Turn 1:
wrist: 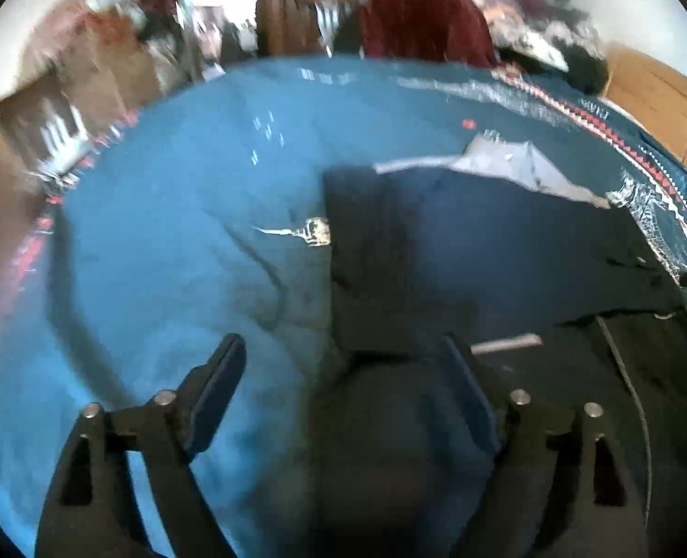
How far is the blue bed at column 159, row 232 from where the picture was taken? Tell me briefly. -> Roughly 23 cm.
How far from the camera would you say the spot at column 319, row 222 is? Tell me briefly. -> Somewhere near 24 cm.
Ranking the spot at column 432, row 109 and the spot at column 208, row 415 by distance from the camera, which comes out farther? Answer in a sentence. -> It would be the spot at column 432, row 109.
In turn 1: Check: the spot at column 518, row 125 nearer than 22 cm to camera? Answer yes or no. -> no
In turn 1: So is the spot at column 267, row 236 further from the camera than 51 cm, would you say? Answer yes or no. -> no
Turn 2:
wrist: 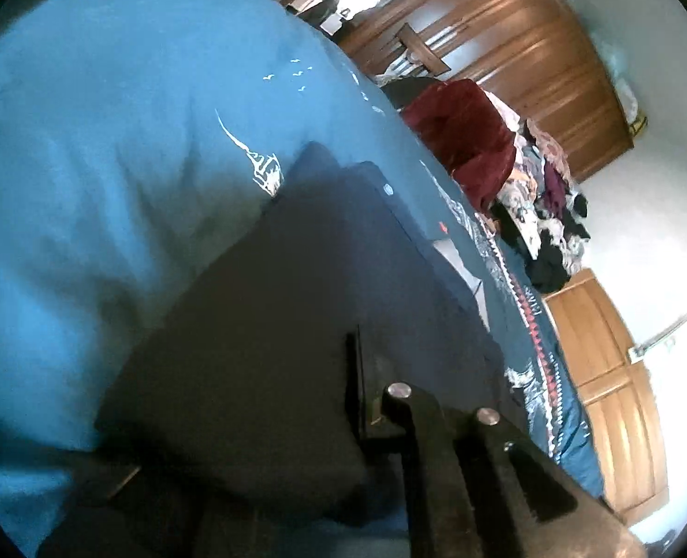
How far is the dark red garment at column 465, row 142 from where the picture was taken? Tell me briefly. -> 123 cm from the camera.
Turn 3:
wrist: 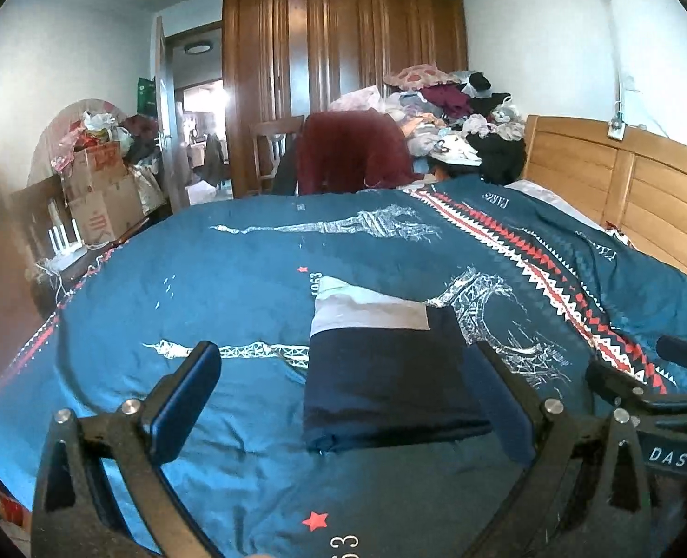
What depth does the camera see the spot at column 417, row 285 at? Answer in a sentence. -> It's 65 cm away.
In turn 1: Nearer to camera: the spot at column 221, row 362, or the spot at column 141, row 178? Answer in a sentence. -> Pretty sure it's the spot at column 221, row 362.
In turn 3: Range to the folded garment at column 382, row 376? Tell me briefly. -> 40 cm from the camera.
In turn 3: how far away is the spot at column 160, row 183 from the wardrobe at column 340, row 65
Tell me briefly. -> About 177 cm.
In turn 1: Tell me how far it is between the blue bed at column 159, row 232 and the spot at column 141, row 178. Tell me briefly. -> Close to 13 cm.
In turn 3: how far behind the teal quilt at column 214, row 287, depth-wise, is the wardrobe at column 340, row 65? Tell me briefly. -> Around 105 cm deeper.
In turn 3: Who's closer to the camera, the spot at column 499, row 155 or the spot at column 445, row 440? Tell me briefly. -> the spot at column 445, row 440
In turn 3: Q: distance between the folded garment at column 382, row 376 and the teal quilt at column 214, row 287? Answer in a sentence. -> They're about 46 cm apart.
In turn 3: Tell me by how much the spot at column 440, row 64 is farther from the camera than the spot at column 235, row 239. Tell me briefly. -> Around 85 cm, I think.
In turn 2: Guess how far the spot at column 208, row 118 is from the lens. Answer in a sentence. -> The depth is 14 cm.
